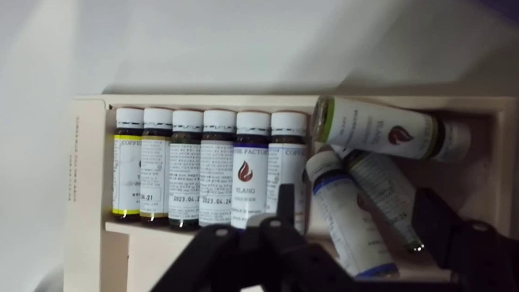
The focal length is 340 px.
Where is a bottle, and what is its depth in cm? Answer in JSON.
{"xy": [188, 118], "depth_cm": 21.7}
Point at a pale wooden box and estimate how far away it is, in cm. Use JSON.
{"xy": [114, 265], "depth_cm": 24.8}
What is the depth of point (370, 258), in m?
0.154
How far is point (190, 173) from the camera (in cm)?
21.6
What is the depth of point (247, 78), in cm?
22.8
